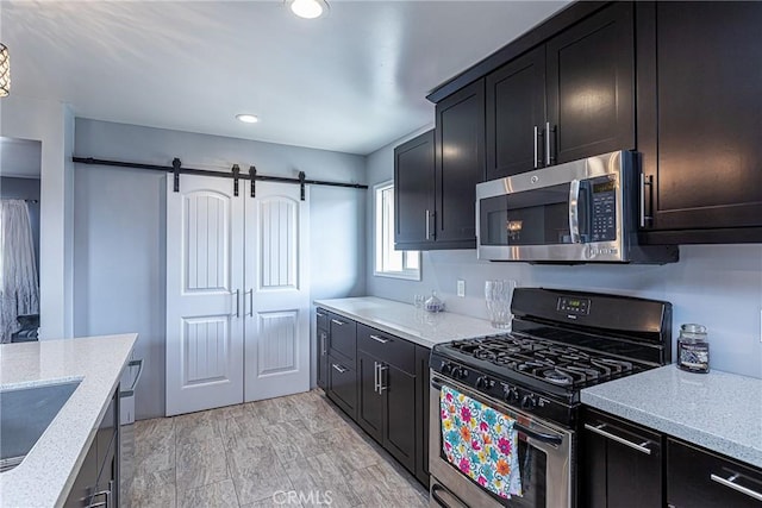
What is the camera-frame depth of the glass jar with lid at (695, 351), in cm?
150.0
